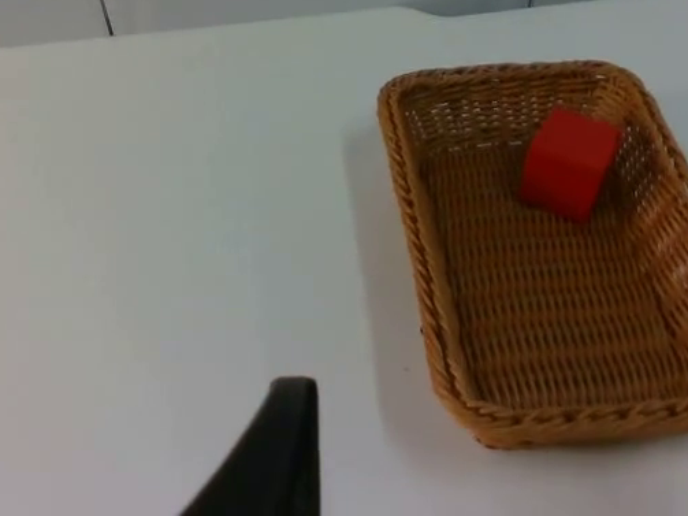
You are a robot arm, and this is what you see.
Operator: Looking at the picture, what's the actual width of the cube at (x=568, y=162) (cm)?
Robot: 5 cm
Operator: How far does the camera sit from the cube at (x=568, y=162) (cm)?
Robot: 54 cm
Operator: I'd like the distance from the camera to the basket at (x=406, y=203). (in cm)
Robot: 52 cm
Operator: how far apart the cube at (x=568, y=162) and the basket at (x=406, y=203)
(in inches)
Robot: 4 in
